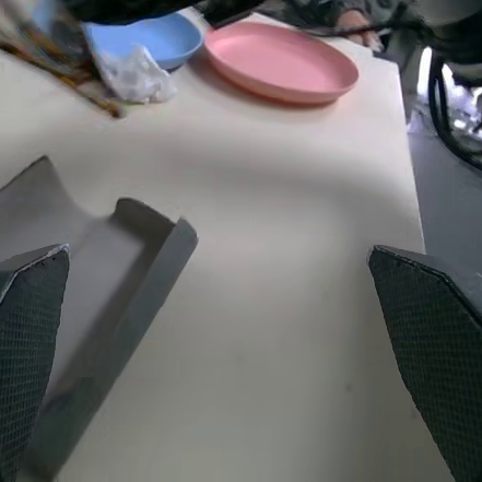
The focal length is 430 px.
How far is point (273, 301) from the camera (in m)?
0.269
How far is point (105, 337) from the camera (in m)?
0.224
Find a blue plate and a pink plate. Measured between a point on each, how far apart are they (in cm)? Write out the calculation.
Blue plate: pixel (171, 38), depth ≈ 53.9 cm
Pink plate: pixel (280, 63), depth ≈ 55.6 cm
Difference in the image plane ≈ 14.3 cm
Depth difference = 55.6 - 53.9 = 1.7 cm
Total distance = √(difference in the image plane² + depth difference²) = √(14.3² + 1.7²) = 14.4 cm
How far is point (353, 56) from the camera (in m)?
0.633
